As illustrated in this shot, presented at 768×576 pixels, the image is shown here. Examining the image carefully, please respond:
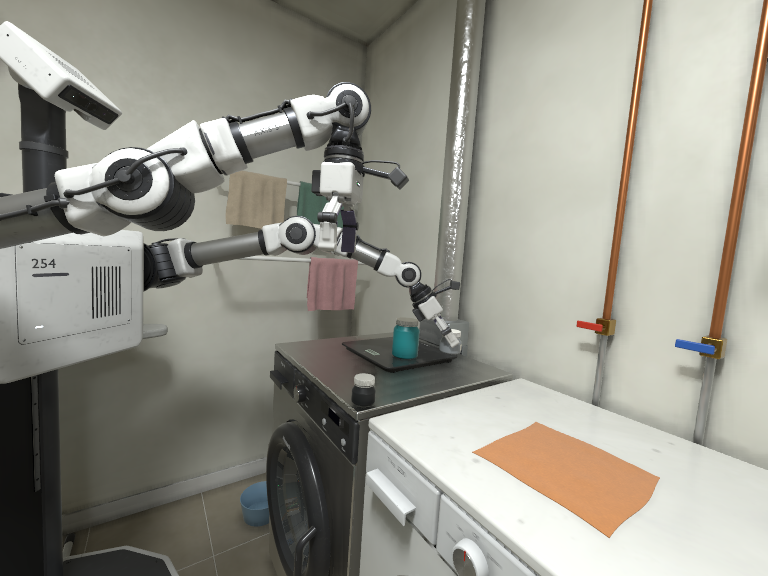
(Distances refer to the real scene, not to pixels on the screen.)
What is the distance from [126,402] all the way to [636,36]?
2107 mm

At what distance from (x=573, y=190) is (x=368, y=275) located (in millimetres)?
1101

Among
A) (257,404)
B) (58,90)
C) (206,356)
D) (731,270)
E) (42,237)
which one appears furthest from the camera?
(257,404)

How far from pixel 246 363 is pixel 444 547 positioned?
138.7 cm

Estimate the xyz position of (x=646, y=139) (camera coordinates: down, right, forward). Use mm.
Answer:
(-355, 627, 793)

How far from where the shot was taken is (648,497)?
19.99 inches

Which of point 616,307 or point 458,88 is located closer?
point 616,307

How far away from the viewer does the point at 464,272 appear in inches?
49.51

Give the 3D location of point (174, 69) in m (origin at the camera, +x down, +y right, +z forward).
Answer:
(-0.895, -0.859, 1.360)

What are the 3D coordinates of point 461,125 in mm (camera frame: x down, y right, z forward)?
(-565, 269, 1153)

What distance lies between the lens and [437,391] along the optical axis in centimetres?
86.6

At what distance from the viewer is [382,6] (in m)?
1.525

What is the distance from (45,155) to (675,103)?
1.300 metres

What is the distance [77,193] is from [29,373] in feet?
1.256

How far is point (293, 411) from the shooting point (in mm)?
1053

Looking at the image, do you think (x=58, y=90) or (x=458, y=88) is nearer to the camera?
(x=58, y=90)

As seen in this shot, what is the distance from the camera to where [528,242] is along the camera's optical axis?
41.04 inches

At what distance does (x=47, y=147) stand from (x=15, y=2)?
1.037 metres

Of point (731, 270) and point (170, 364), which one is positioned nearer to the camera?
point (731, 270)

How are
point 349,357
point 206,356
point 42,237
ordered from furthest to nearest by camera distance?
point 206,356, point 349,357, point 42,237

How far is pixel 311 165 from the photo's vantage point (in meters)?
1.730

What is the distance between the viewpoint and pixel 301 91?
165.7cm

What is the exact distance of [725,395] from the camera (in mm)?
684
